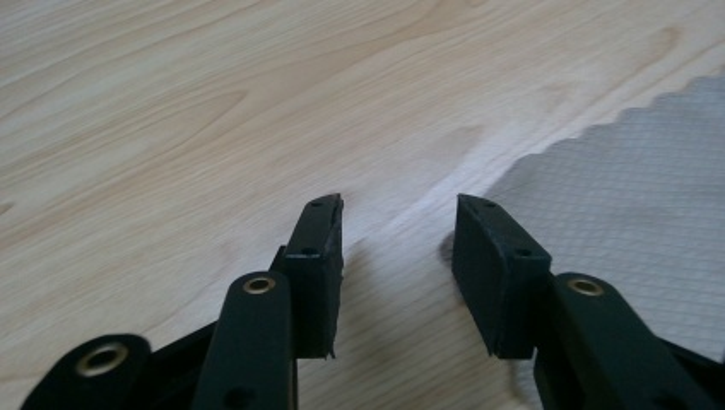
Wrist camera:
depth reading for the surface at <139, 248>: 12.6 centimeters.
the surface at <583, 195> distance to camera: 11.4 centimeters.
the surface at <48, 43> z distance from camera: 17.9 centimeters.
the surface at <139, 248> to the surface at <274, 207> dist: 4.9 centimeters.
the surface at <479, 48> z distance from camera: 14.3 centimeters.
